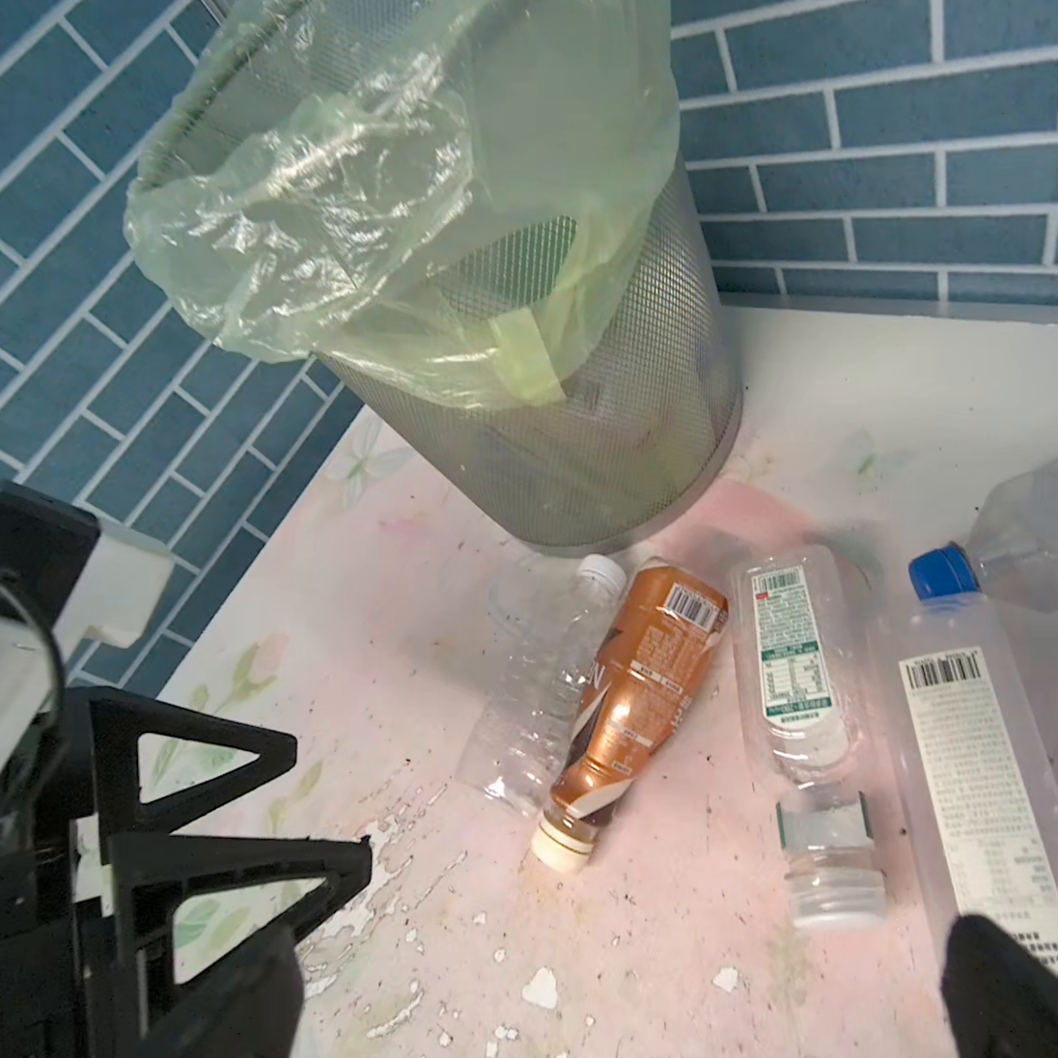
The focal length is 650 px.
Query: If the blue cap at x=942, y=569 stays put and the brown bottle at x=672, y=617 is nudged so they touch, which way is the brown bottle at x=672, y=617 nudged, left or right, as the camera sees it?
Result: right
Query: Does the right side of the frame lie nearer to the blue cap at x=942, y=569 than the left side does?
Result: yes
